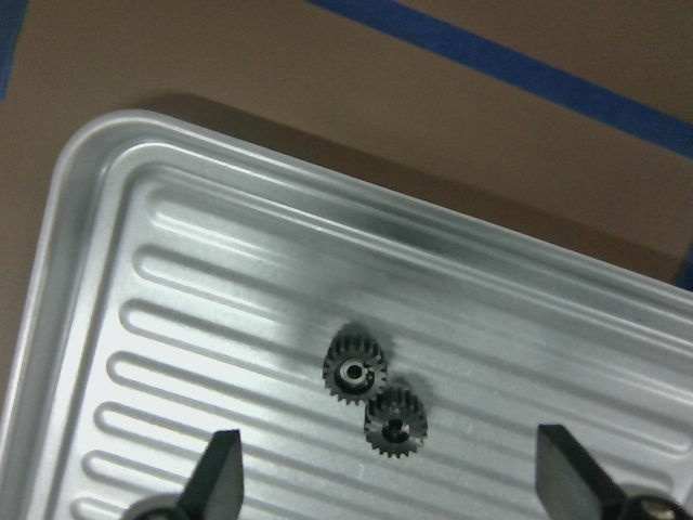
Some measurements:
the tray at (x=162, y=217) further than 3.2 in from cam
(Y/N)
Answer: Y
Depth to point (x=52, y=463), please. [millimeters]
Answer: approximately 188 mm
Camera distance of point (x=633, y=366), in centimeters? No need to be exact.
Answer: approximately 17 cm
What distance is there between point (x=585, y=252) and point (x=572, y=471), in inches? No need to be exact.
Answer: approximately 3 in
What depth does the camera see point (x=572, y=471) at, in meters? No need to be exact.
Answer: approximately 0.12 m
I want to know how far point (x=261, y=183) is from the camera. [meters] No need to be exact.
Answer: approximately 0.17 m
